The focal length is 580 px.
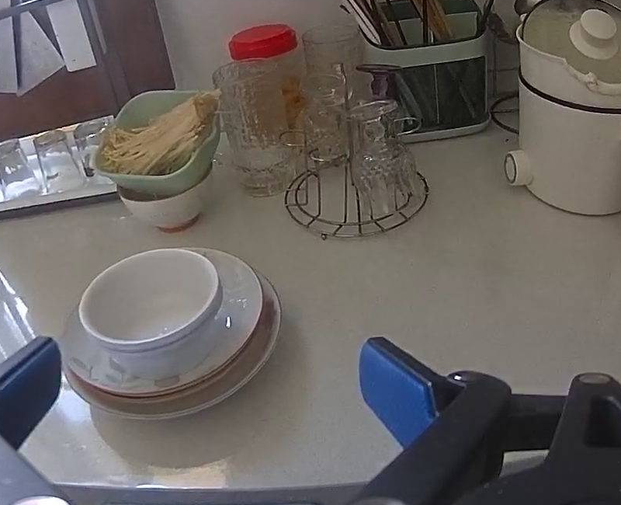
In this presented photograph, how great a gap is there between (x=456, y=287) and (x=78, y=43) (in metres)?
0.510

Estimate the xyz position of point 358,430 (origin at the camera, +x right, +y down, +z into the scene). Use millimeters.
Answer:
(40, 138, 431)

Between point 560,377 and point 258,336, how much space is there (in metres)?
0.257

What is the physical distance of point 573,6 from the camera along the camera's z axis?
1.874 feet

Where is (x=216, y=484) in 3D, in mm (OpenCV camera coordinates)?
(-65, 176, 404)

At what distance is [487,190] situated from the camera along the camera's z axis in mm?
662

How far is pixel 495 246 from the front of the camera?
582 mm

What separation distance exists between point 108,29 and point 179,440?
53.7cm

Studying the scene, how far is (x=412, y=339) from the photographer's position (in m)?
0.501

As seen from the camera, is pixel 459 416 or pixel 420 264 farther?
pixel 420 264

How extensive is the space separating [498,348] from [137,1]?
60.9cm

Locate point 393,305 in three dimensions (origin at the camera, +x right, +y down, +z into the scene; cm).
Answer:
(7.8, 5.0, 53.5)

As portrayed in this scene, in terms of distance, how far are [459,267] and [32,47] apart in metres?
0.570

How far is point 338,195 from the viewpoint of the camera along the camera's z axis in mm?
687

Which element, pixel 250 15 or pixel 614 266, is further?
pixel 250 15

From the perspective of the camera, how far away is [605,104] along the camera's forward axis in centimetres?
50.6

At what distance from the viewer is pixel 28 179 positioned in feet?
2.598

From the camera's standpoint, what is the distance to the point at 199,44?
0.776 m

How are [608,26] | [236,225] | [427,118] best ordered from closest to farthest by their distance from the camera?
[608,26] < [236,225] < [427,118]

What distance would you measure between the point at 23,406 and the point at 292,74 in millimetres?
664

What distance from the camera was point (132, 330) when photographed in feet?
1.598

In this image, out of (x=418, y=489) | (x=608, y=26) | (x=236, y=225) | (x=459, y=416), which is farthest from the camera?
(x=236, y=225)

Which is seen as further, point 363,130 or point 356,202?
point 356,202
